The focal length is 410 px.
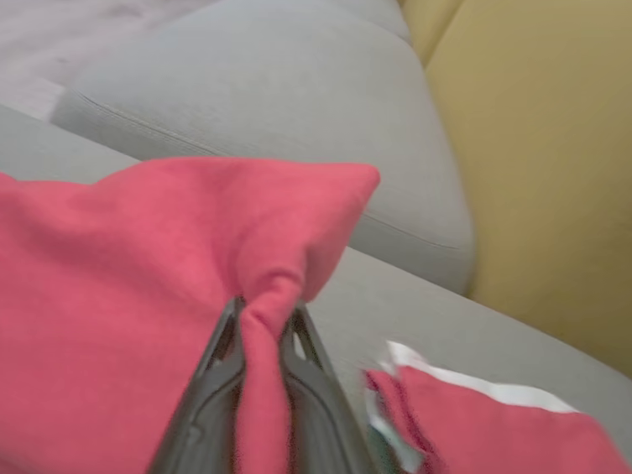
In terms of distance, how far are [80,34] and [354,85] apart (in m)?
1.149

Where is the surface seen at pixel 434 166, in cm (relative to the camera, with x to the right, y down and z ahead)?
(16.4, -9.8, 62.4)

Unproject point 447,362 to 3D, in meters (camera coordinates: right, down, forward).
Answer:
(0.088, 0.085, 0.284)

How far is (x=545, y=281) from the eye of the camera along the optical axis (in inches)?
19.11

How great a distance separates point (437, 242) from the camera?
0.515 metres

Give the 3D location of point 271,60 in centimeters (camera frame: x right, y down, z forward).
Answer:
(-6.9, -26.7, 65.0)

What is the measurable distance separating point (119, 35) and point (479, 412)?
170.2 cm

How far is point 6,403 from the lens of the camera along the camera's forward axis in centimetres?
9.8

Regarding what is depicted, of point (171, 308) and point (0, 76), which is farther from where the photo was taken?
point (0, 76)

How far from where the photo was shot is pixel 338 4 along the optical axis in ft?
4.544

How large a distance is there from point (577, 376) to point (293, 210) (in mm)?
362

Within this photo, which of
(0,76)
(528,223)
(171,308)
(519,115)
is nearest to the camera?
(171,308)

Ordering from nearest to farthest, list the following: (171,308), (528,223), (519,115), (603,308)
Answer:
(171,308), (603,308), (528,223), (519,115)

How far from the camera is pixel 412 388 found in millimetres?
192

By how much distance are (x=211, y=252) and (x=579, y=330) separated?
0.485 metres

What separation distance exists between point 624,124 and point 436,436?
0.433 metres

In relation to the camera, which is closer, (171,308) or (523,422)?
(171,308)

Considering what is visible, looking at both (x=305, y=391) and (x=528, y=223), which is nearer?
(x=305, y=391)

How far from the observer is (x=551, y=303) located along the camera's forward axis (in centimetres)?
48.2

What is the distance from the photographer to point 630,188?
42.8 cm

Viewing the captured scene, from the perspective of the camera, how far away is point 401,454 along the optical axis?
181 mm

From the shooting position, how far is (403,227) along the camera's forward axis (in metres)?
0.499

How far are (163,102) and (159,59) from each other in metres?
0.107
